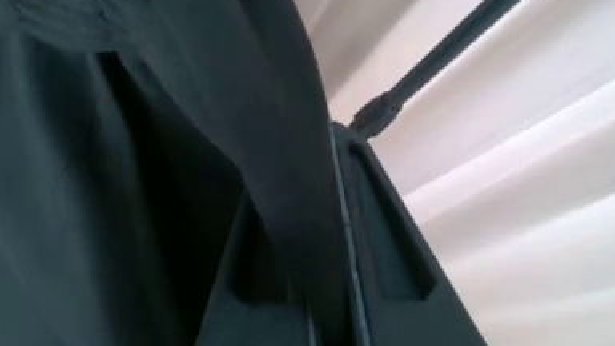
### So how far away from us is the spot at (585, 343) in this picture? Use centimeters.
~106.5 centimetres.

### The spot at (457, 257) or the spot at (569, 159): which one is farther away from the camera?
The spot at (457, 257).

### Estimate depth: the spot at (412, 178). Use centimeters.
~97.2 centimetres.

